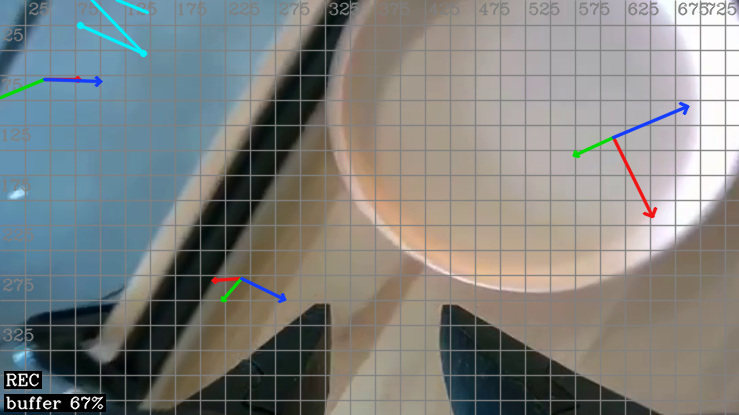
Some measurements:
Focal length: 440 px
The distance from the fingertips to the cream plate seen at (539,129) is 164 millimeters.
